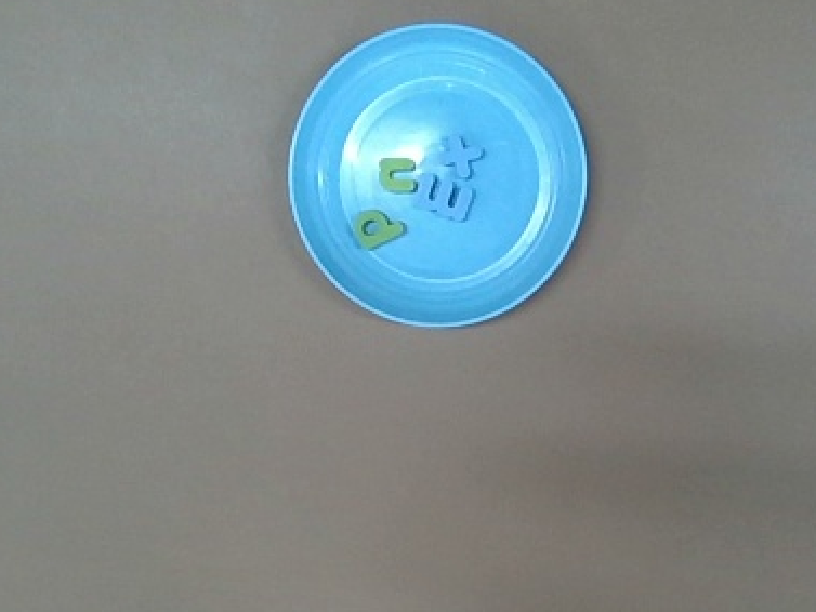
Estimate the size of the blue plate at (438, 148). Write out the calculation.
Physical span ≈ 19.8 cm
Edges: (438, 24), (438, 325)
Span in pixels = 325 − 24 = 301 px
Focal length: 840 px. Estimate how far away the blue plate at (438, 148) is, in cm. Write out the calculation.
Depth = focal length × physical span / span in pixels = 840 × 19.8 / 301 = 55.3 cm
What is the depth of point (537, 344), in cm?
60.3
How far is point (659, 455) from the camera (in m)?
0.618
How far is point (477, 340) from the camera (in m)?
0.603
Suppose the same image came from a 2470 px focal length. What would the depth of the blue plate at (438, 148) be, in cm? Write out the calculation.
Depth = focal length × physical span / span in pixels = 2470 × 19.8 / 301 = 162.5 cm
